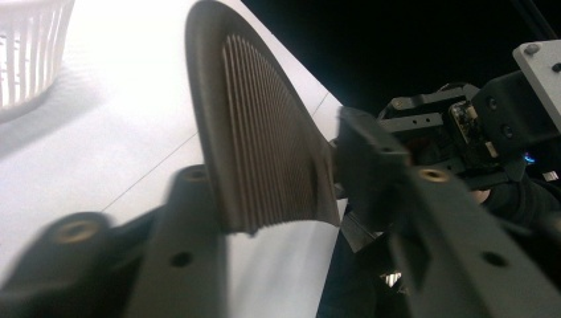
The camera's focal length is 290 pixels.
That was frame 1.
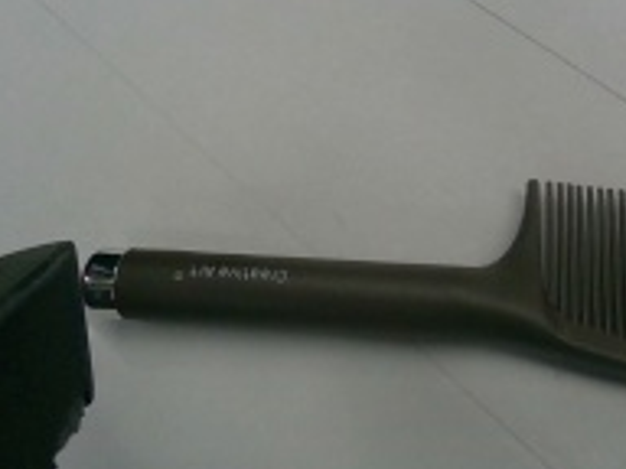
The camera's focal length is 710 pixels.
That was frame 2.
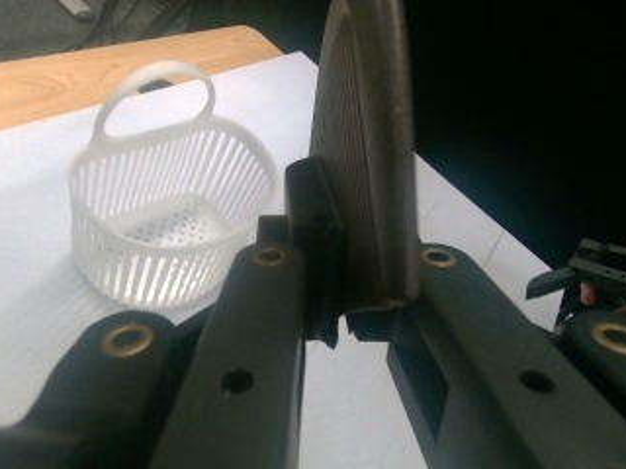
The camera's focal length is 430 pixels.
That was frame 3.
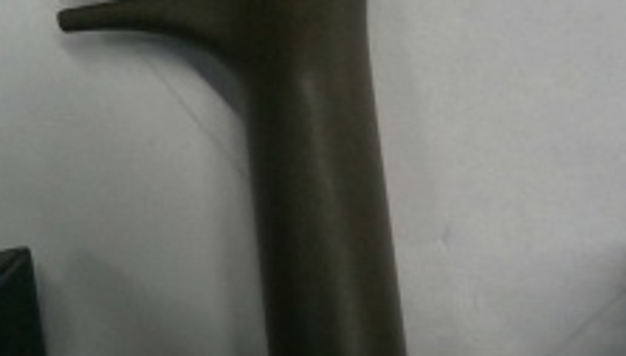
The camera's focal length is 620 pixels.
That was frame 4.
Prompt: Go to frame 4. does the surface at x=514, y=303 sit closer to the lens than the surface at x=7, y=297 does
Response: no

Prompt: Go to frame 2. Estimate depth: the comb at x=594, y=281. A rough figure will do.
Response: about 7 in

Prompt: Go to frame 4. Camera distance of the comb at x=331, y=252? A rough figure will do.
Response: about 3 in

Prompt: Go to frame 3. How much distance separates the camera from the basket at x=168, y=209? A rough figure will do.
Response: about 14 in

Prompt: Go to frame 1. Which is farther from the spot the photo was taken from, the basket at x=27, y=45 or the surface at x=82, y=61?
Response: the surface at x=82, y=61

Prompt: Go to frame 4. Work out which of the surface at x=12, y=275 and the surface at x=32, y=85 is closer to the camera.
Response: the surface at x=12, y=275

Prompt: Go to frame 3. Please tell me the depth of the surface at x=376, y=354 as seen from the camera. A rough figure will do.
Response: about 15 in

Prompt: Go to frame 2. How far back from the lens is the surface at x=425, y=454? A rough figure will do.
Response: about 7 in

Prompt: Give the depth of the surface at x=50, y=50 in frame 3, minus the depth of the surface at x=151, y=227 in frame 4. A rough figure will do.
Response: 45 in

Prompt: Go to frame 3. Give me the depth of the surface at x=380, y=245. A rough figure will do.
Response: about 3 in

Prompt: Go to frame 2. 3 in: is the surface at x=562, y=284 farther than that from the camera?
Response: yes

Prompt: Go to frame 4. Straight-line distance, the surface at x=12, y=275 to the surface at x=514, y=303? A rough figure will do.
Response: about 3 in

